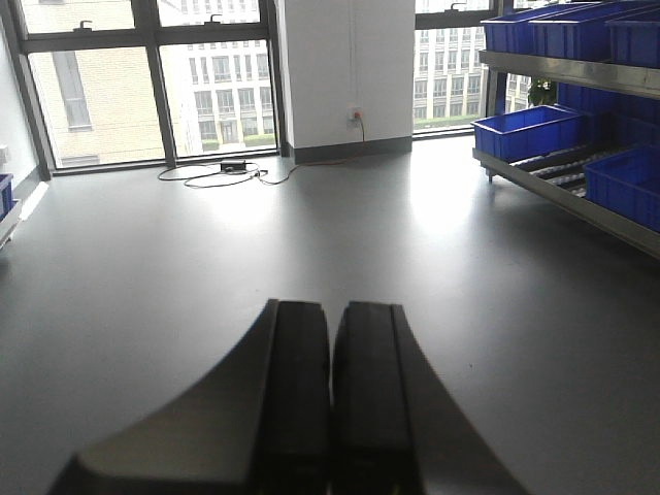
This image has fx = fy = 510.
Looking at this photo, what's the depth of the spot at pixel <371, 242>? Roughly is fine. Tell me briefly. -> Around 2.3 meters.
How far into the scene is the spot at pixel <188, 32>, counting from the camera? Roughly is fine. Tell me briefly. -> Its depth is about 3.4 meters.
Assess if the spot at pixel <525, 386> is at a larger distance from the camera than the spot at pixel <303, 448>. Answer yes or no. -> Yes.
does the spot at pixel <565, 91> sit further than 6 meters away from the lens
Answer yes or no. -> No.
